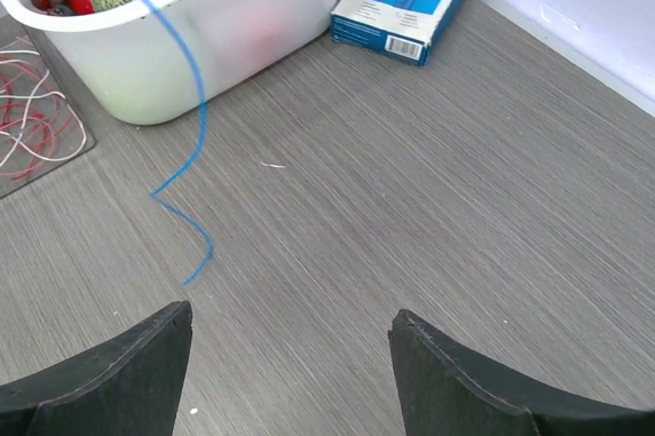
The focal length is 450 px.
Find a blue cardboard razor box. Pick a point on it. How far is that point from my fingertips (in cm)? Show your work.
Where the fingertips would meet: pixel (288, 317), depth: about 14.9 cm
Blue cardboard razor box: pixel (401, 23), depth: about 47.1 cm
Ahead = object depth - fingertip depth = 47.1 - 14.9 = 32.2 cm
Right of the fingertips: about 11.3 cm
Down from the fingertips: about -27.1 cm
Distance = sqrt(ahead^2 + right^2 + down^2) = sqrt(32.2^2 + 11.3^2 + (-27.1)^2) = 43.6 cm
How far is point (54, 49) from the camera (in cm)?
53.9
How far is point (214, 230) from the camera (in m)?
0.420
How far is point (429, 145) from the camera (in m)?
0.442
